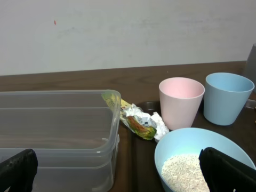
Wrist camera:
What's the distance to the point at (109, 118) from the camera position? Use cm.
Approximately 31 cm.
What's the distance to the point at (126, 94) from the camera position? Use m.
It's 0.46 m away.
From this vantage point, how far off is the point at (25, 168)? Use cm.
It's 8 cm away.
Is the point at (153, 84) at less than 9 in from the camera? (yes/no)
no
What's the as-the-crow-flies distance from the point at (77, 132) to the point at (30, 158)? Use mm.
About 254 mm apart.
